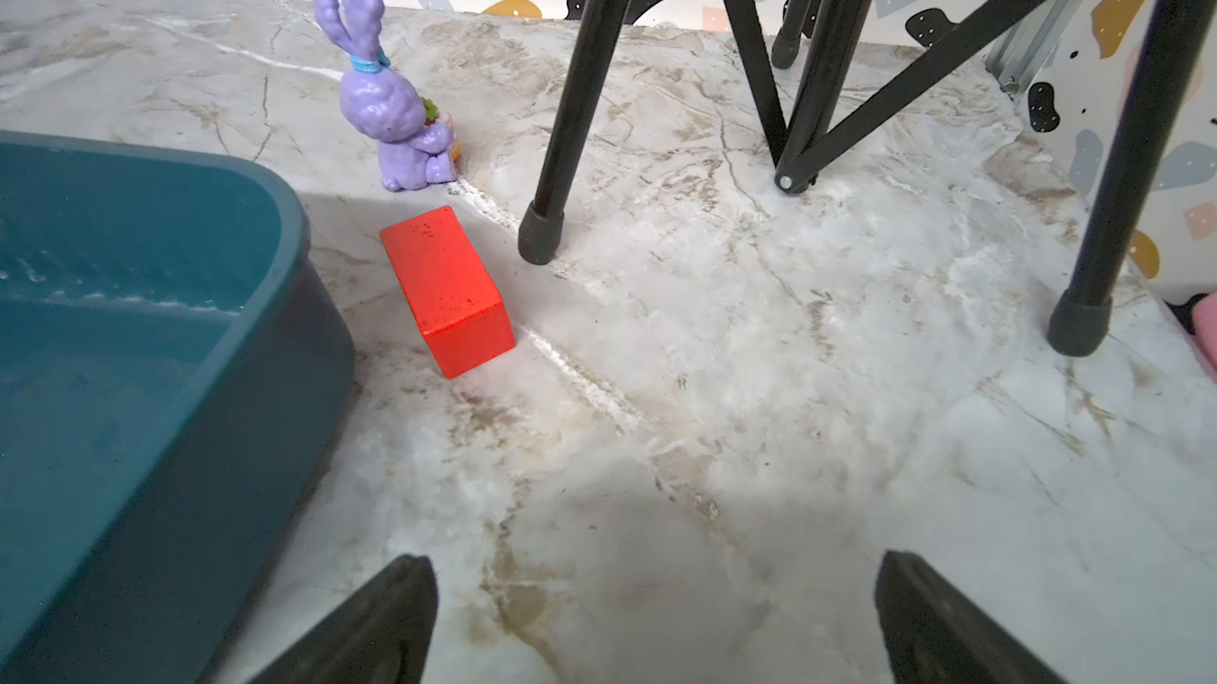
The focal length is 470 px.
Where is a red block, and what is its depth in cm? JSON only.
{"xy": [448, 285], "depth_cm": 17.0}
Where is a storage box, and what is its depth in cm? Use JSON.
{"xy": [216, 436], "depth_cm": 10.7}
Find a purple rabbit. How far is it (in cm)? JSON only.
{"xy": [390, 104], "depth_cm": 20.7}
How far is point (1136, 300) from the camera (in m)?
0.218
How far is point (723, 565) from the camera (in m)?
0.145
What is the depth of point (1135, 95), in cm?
14.2
